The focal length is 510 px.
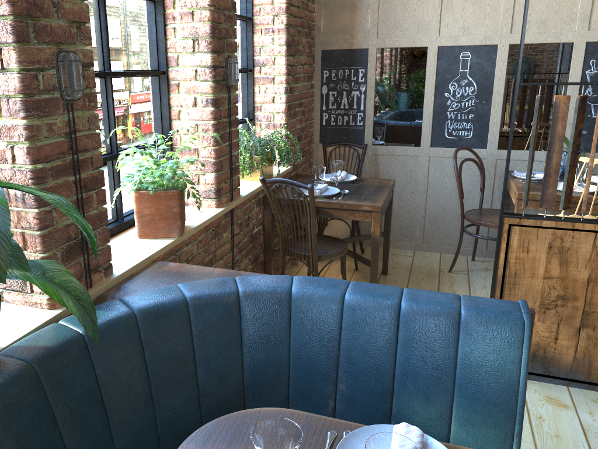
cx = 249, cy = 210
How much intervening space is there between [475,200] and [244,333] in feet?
10.1

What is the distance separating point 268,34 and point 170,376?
263 centimetres

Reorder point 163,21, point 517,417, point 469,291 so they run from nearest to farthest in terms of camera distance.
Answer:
point 517,417 → point 163,21 → point 469,291

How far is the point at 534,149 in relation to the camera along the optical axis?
2.29m

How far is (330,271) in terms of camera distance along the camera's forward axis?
394 centimetres

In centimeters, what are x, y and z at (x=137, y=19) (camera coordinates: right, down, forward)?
(-51, -87, 234)

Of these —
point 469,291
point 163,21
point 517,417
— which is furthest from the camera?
point 469,291

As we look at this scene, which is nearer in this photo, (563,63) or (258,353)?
(258,353)

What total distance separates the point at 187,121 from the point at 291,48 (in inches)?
54.1

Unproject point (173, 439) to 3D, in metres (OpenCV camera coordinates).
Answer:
(-0.23, 0.70, 1.59)

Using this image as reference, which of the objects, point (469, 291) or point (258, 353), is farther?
point (469, 291)

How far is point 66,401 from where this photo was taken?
1.32 metres

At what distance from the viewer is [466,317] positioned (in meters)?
1.49

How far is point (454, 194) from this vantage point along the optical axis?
13.6 ft

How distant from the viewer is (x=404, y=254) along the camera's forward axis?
14.0 ft

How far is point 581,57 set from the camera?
11.8ft

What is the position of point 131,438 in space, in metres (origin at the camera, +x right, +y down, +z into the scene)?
(-0.34, 0.66, 1.49)

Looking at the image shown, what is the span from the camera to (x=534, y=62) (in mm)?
3707

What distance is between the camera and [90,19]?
204 centimetres

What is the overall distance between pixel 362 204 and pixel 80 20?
78.2 inches

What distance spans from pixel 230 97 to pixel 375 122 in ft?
6.33

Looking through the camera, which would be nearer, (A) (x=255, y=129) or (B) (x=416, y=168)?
(A) (x=255, y=129)

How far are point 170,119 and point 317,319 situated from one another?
1402 millimetres
